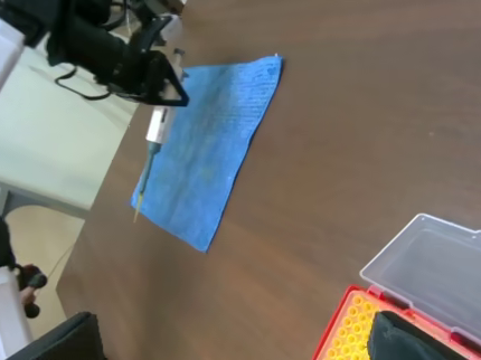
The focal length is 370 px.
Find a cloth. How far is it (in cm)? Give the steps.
Position in the image: (229, 90)
Edge pixels: (167, 230), (237, 63)
Apparent size = sqrt((237 - 167)^2 + (230 - 63)^2) = 181 px
Actual size ≈ 30.7 cm
Distance = focal length * actual size / apparent size = 370 * 30.7 / 181 = 62.8 cm
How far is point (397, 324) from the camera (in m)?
0.09
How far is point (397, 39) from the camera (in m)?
0.40
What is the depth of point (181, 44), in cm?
83.0
